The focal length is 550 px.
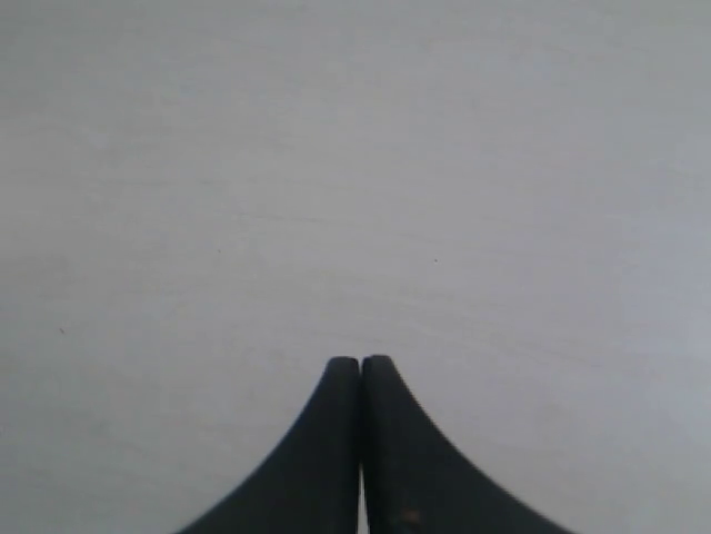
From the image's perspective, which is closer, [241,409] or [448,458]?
[448,458]

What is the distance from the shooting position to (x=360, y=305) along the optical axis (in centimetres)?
28.5

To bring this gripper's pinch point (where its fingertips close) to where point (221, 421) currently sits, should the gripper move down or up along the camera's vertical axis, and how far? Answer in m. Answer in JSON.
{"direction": "down", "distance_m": 0.057}

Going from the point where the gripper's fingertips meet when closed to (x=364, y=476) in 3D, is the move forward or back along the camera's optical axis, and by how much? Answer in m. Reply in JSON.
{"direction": "back", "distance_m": 0.019}

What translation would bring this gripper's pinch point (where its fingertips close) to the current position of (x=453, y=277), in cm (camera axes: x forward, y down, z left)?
(16.6, -1.6, -5.1)

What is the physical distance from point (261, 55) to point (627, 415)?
267 mm

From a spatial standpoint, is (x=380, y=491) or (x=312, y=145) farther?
(x=312, y=145)

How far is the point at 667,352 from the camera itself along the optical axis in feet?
0.94

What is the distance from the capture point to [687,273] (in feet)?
0.95

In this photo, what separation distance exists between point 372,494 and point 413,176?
0.703 feet

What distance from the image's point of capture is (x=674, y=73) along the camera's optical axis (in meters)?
0.29

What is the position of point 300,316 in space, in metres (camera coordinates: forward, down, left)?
(0.284, 0.037, 0.028)

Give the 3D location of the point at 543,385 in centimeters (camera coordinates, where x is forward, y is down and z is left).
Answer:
(28.5, 7.3, -9.8)

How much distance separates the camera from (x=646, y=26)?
0.967 ft

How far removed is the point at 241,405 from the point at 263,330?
4.0 centimetres

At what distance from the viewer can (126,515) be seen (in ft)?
0.92

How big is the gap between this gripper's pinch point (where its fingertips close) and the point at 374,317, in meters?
0.17

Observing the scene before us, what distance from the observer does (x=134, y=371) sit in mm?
282

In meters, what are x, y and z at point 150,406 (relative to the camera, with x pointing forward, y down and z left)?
(0.282, 0.083, 0.104)

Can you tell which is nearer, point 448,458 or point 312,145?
point 448,458

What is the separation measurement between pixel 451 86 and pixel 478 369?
0.490ft

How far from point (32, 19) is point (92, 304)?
0.15m

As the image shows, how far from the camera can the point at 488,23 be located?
293 mm

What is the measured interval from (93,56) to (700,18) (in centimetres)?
32.2

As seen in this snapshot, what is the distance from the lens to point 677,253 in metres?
0.29
